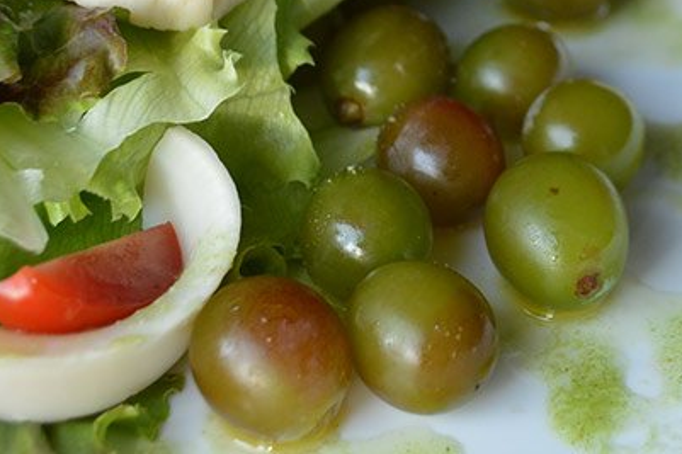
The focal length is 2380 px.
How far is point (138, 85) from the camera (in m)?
0.361
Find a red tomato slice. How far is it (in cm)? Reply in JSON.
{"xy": [85, 284], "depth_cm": 34.1}
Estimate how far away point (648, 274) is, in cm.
37.4
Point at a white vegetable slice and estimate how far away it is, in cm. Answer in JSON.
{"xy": [79, 357], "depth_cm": 33.0}
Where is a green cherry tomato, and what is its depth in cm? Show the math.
Position in the image: (271, 357)
Endpoints: (216, 291), (330, 425)
Size in the image = √((330 − 216)² + (425 − 291)²) = 176 px
Real size ≈ 2.5 cm
Depth = focal length × real size ÷ size in the image = 2380 × 2.5 ÷ 176 = 33.8 cm
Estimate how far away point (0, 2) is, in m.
0.360
